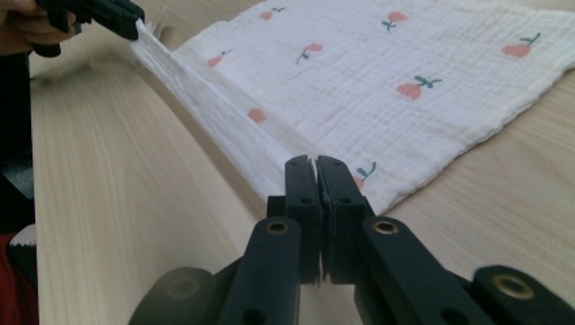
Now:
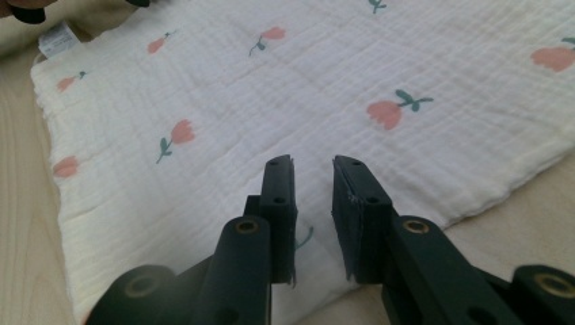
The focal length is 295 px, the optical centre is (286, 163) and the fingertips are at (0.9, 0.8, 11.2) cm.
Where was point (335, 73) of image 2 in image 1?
[367, 70]
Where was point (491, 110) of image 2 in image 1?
[481, 83]
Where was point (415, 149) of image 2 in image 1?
[435, 109]
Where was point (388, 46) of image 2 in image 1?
[403, 51]
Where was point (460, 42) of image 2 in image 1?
[453, 45]
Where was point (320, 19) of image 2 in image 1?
[348, 36]
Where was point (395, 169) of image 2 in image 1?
[424, 122]
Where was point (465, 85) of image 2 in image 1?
[462, 70]
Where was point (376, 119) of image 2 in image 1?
[404, 94]
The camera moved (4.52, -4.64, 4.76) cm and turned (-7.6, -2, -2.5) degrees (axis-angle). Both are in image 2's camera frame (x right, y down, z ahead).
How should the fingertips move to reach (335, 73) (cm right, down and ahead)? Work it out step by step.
In image 1: (367, 70)
Lens distortion: small
Corrected for the turn = (367, 70) rotated by (7.6, 2, 2.5) degrees = (388, 28)
Disparity in x = 388 - 335 = 53 px
Pixels from centre = 388 - 286 = 102 px
Depth = (focal length · move right - pixels from centre · move ahead) / disparity = (295 · 4.52 - 102 · 4.76) / 53 = (1333.4 - 485.52) / 53 = 847.88 / 53 = 16.0 cm
Right of the camera = (x - centre x) · depth / focal length = (335 - 286) · 16.0 / 295 = 2.7 cm
Down from the camera = (y - centre y) · depth / focal length = (73 - 163) · 16.0 / 295 = -4.9 cm
Offset = (right, down, depth) - fingertips = (2.7, -4.9, 16.0) - (0.9, 0.8, 11.2) = (1.8, -5.7, 4.8) cm
If I closed now, would that point be between the fingertips? no
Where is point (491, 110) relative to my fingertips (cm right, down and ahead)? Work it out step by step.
In image 1: (481, 83)
Lens distortion: small
Corrected for the turn = (481, 83) rotated by (7.6, 2, 2.5) degrees = (510, 46)
Disparity in y = 46 - 110 = -64 px
Pixels from centre = 46 - 163 = -117 px
Depth = (focal length · move down - pixels from centre · move ahead) / disparity = (295 · (-4.64) - (-117) · 4.76) / (-64) = (-1368.8 - (-556.92)) / (-64) = -811.88 / (-64) = 12.7 cm
Right of the camera = (x - centre x) · depth / focal length = (491 - 286) · 12.7 / 295 = 8.8 cm
Down from the camera = (y - centre y) · depth / focal length = (110 - 163) · 12.7 / 295 = -2.3 cm
Offset = (right, down, depth) - fingertips = (8.8, -2.3, 12.7) - (0.9, 0.8, 11.2) = (7.9, -3.1, 1.5) cm
If I closed now, would that point be between the fingertips? no
